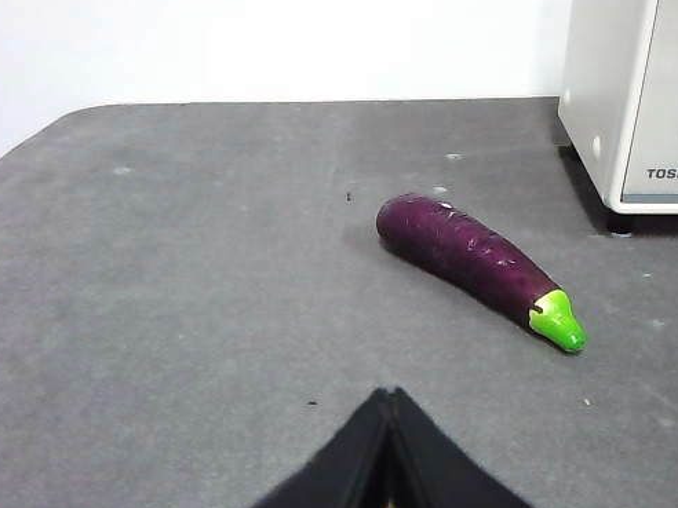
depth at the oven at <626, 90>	37.7 centimeters
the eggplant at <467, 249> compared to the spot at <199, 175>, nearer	The eggplant at <467, 249>
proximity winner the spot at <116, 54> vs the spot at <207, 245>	The spot at <207, 245>
